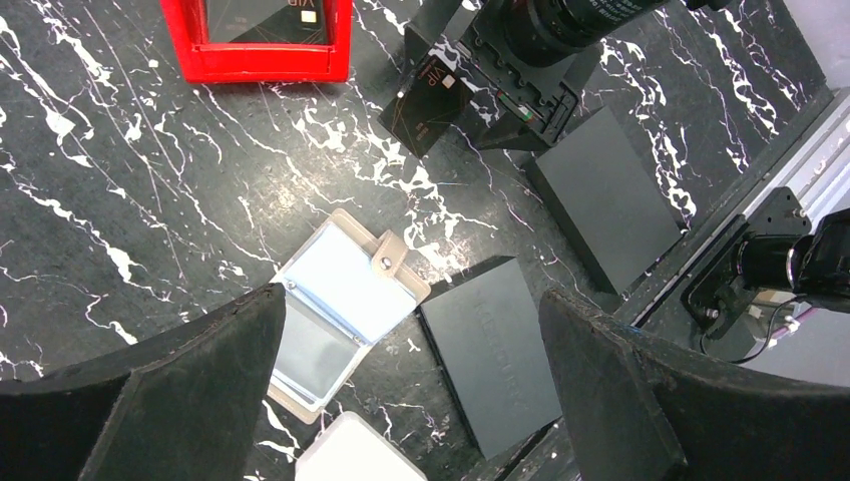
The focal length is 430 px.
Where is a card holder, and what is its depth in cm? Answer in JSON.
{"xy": [355, 291], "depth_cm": 34.8}
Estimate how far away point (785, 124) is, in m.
0.52
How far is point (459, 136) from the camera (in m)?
0.40
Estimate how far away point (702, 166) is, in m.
0.48
